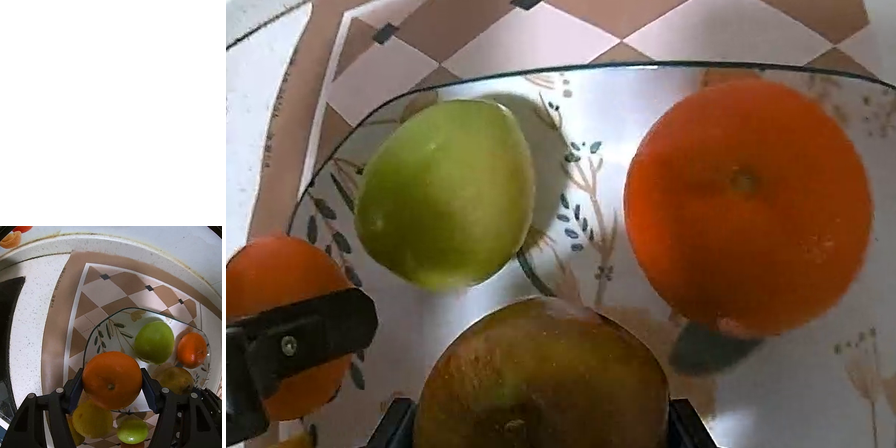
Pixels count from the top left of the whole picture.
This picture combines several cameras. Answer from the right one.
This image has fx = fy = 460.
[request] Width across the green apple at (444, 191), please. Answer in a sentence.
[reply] The green apple at (444, 191) has a width of 6 centimetres.
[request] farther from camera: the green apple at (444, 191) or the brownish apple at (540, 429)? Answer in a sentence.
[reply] When the green apple at (444, 191) and the brownish apple at (540, 429) are compared by camera distance, the farther is the green apple.
